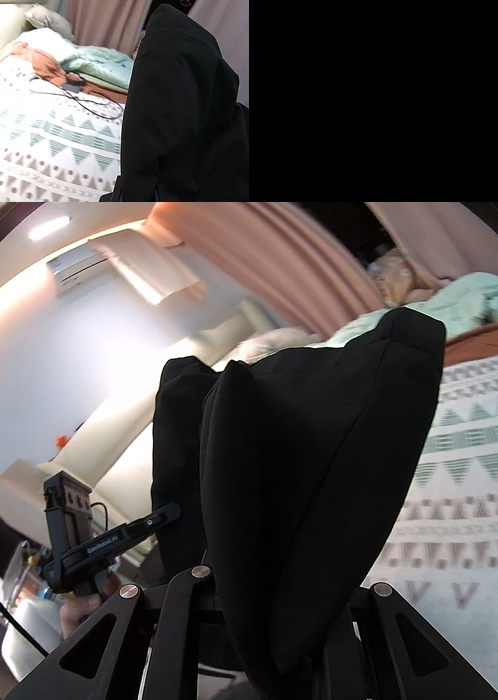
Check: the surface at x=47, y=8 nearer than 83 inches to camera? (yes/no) Yes.
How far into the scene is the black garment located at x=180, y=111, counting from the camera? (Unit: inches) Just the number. 4.6
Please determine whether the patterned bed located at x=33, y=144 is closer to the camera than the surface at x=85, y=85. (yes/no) Yes.
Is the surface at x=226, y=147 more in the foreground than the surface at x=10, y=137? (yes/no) Yes.
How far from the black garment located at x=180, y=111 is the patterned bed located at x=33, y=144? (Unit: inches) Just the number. 18.1
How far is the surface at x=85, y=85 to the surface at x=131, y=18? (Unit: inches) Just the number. 33.2
